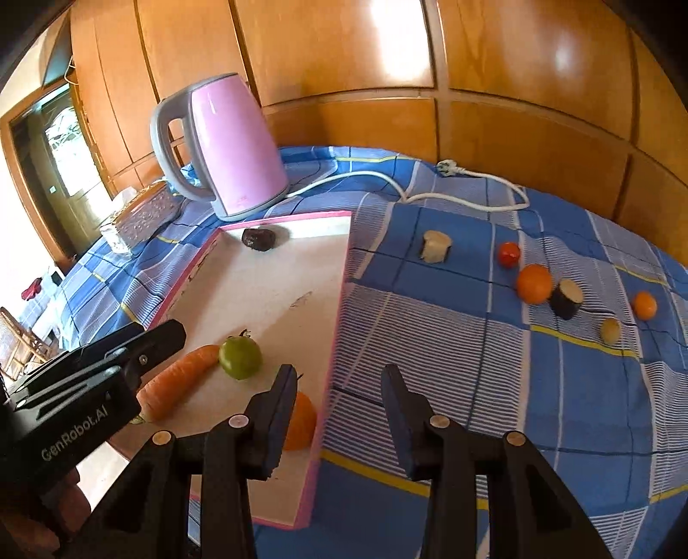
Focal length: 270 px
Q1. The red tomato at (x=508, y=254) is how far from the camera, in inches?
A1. roughly 9.2 inches

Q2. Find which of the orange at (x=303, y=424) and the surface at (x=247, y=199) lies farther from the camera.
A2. the surface at (x=247, y=199)

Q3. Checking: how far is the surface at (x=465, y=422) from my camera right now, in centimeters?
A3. roughly 15.0 centimeters

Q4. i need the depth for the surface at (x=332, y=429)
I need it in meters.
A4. roughly 0.161 meters

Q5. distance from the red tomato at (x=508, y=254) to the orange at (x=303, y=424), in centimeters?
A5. roughly 25.0 centimeters

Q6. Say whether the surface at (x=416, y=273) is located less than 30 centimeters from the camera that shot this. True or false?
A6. true

